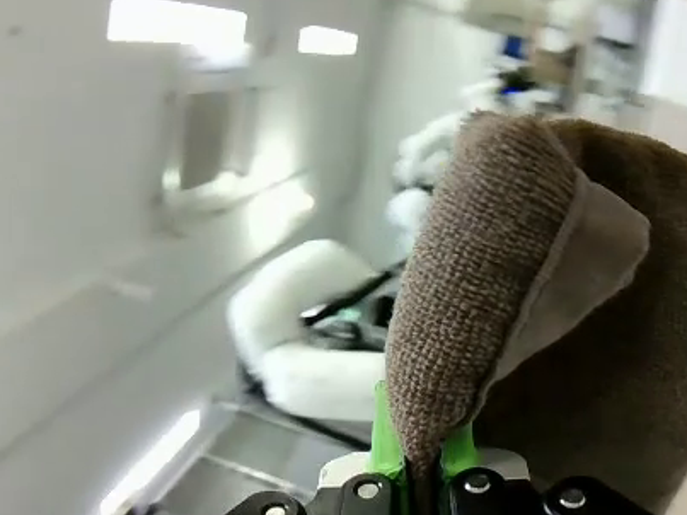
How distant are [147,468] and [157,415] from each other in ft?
0.993

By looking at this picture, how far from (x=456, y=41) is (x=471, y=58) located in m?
0.195

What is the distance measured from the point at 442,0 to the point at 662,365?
5302 millimetres

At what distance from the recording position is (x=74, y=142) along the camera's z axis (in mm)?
2186

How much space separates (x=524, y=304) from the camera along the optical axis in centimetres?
12.0

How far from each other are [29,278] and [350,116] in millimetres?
3362

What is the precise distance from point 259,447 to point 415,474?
4.018 m

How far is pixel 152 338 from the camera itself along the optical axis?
304.8cm

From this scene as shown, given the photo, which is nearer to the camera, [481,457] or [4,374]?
[481,457]

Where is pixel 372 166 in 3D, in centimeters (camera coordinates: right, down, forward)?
(24.6, -78.6, 534.9)

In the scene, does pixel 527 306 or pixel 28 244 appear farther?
pixel 28 244

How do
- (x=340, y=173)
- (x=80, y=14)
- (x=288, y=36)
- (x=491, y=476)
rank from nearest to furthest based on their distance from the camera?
(x=491, y=476) → (x=80, y=14) → (x=288, y=36) → (x=340, y=173)

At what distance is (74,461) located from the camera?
2580 mm

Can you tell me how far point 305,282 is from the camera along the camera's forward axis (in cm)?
105.8

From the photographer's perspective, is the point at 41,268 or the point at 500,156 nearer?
the point at 500,156

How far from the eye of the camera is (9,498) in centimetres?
216.9

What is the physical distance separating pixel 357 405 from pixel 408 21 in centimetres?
467.1

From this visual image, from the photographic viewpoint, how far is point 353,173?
537.6cm

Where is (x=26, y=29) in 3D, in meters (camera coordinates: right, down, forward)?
(-1.065, -0.731, 1.787)

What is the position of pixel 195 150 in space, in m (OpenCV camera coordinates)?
(-0.741, -0.521, 3.013)

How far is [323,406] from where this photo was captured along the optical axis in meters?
0.955

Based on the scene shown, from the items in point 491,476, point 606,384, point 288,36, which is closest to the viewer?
point 491,476

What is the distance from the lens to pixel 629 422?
0.143 metres
